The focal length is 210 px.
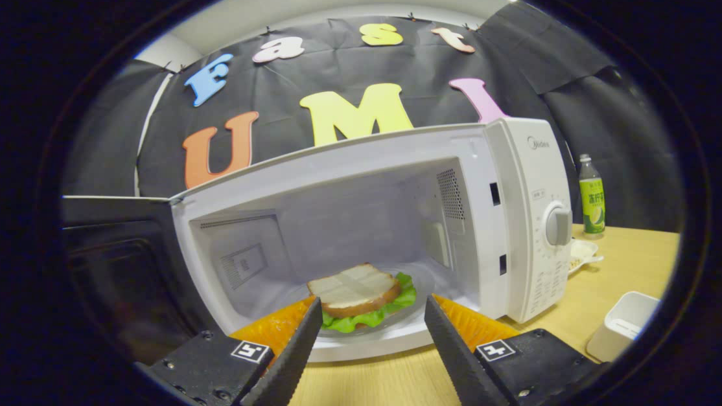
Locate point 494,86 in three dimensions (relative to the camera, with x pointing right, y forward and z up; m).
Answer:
(0.556, 0.612, 0.582)

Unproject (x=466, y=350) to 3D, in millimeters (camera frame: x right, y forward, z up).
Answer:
(49, 62, -75)

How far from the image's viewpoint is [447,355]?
0.08 meters

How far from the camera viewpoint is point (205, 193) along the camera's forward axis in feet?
0.42

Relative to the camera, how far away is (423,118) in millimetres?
598

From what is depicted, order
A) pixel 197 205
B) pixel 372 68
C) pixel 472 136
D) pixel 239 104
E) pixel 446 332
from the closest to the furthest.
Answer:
pixel 446 332
pixel 197 205
pixel 472 136
pixel 239 104
pixel 372 68

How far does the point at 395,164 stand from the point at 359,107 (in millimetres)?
556

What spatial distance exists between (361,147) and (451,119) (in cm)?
61.0

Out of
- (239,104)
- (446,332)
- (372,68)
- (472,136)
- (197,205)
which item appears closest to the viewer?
(446,332)

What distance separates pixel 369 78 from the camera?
61.8cm

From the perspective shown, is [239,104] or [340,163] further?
[239,104]

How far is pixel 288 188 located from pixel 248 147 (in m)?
0.53

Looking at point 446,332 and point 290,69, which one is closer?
point 446,332

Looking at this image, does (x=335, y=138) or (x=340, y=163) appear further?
(x=335, y=138)

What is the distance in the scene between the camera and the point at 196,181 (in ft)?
1.66

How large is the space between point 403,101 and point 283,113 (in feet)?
1.28

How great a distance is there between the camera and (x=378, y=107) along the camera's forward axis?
602 millimetres

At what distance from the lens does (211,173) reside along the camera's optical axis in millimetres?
518

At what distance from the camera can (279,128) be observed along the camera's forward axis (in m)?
0.56

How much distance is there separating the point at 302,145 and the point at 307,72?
0.36 metres

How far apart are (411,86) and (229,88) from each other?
0.68 metres

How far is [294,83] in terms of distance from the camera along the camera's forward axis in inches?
23.22

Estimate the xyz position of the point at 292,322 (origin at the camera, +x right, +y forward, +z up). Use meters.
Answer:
(-0.042, 0.100, -0.080)
